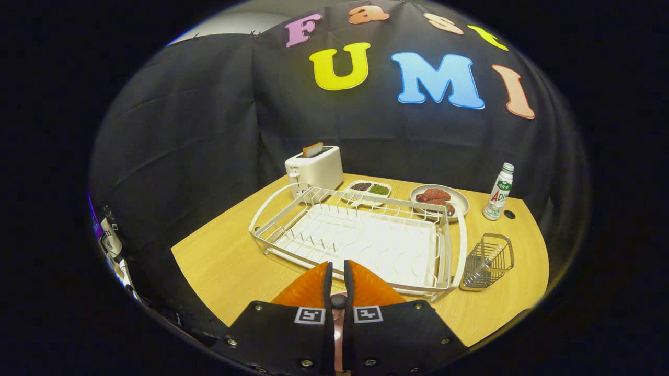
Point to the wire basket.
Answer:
(488, 261)

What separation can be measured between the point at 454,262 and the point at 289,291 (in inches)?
13.71

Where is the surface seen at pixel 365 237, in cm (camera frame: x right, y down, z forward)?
(6.2, 11.6, 39.3)

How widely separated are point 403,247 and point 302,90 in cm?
86.8

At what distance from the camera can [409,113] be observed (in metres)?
0.559

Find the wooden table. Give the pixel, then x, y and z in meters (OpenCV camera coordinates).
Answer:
[219, 261], at (-0.312, 0.199, 0.333)

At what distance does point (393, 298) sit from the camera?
79mm

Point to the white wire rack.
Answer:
[443,245]

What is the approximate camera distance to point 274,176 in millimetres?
1003

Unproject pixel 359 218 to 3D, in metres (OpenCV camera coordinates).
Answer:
(0.055, 0.073, 0.461)

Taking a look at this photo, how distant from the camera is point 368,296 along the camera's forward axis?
84mm

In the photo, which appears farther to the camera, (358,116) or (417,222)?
(358,116)

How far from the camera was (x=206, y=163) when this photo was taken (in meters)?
0.679

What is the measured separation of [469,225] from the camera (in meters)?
0.379

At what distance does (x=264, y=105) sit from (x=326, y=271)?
1025mm

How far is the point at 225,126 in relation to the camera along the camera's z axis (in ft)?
2.285

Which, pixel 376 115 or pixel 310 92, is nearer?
pixel 376 115

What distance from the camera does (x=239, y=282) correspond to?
27.7 cm

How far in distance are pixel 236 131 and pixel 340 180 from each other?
669 millimetres

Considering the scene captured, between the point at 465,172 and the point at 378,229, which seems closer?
the point at 378,229
